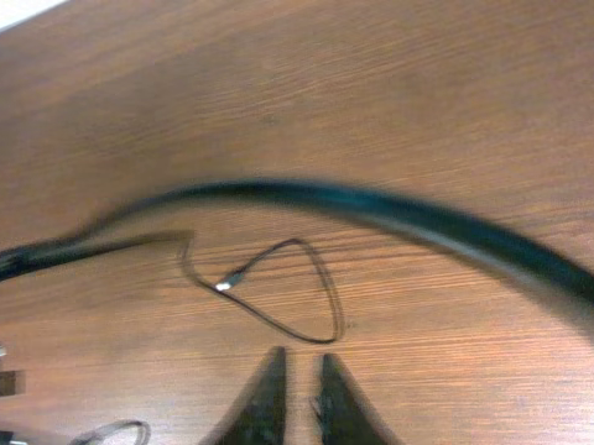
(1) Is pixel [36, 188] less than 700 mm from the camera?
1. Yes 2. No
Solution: 1
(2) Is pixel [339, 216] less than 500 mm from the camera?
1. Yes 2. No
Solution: 1
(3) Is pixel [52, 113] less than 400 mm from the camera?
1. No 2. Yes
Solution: 1
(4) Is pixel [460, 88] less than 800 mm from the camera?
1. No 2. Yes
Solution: 2
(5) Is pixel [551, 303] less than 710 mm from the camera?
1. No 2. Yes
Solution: 2
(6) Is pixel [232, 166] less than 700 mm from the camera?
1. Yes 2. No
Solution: 1
